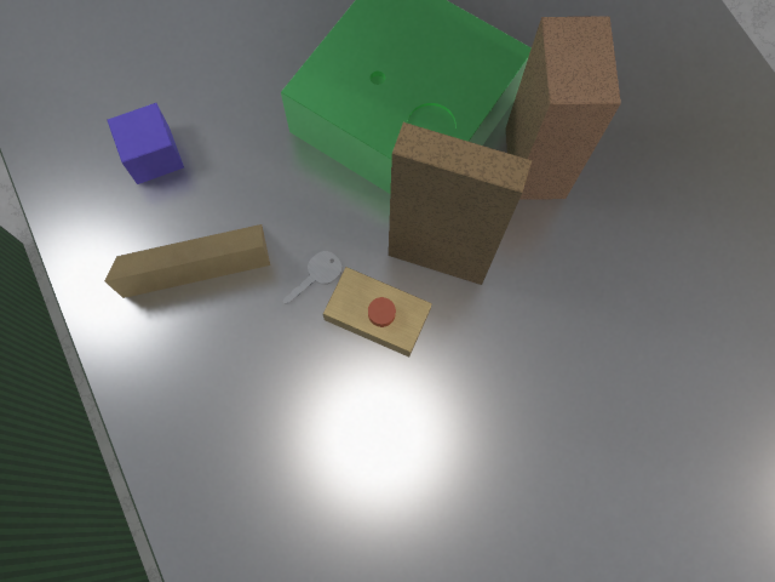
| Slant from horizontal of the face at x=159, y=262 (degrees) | 49° |
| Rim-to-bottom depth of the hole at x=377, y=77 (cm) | 0.7 cm |
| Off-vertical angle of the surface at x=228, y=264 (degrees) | 0° |
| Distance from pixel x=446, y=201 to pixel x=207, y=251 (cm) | 21.5 cm |
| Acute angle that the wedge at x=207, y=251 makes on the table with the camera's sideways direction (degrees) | 14° |
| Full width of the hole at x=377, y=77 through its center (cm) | 1.3 cm |
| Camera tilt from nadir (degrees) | 17° |
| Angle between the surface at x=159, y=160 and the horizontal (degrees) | 90° |
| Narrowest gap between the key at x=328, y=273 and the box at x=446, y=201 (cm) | 4.1 cm |
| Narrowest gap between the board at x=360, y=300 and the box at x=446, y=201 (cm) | 2.9 cm |
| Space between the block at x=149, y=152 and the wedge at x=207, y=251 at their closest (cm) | 6.2 cm |
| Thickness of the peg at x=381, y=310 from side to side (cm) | 2.2 cm |
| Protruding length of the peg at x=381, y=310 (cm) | 1.0 cm |
